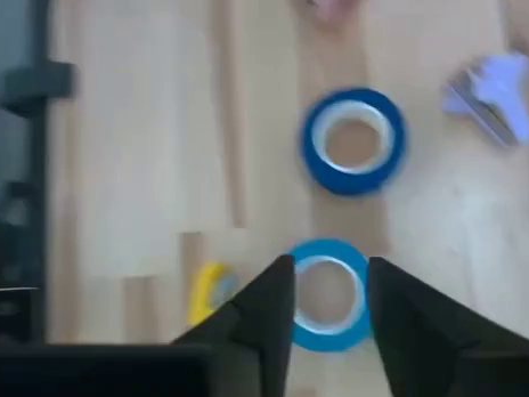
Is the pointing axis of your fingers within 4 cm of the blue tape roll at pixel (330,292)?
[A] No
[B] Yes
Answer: A
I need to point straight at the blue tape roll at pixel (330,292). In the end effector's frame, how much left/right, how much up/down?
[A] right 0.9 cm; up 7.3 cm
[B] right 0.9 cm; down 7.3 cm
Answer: B
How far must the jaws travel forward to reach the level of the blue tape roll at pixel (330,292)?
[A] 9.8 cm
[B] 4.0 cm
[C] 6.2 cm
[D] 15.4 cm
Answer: A
